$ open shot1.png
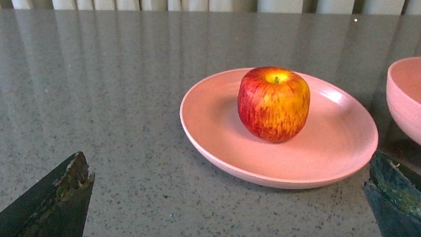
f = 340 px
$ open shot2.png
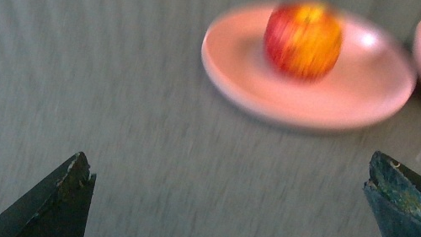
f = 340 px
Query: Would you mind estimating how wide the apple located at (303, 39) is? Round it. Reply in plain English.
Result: It's about 7cm across.
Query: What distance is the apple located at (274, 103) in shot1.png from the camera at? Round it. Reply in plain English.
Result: Its depth is about 30cm.
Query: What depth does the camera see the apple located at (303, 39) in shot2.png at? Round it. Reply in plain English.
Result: Around 29cm.
